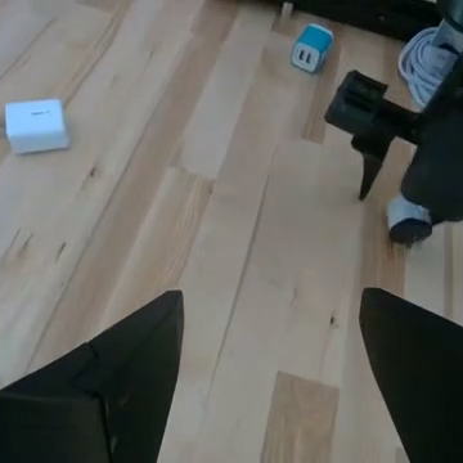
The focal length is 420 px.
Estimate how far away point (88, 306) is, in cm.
30.1
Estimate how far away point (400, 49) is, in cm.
51.9
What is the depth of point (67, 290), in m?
0.305
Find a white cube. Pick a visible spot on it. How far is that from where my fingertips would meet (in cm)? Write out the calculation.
Where the fingertips would meet: at (277, 308), depth ≈ 11.0 cm
White cube: at (36, 125), depth ≈ 34.2 cm
Forward = object depth − fingertip depth = 34.2 − 11.0 = 23.2 cm
Right of the fingertips ≈ -17.7 cm
Down from the fingertips ≈ -11.0 cm
Straight-line distance = √(forward² + right² + down²) = √(23.2² + (-17.7)² + (-11.0)²) = 31.2 cm
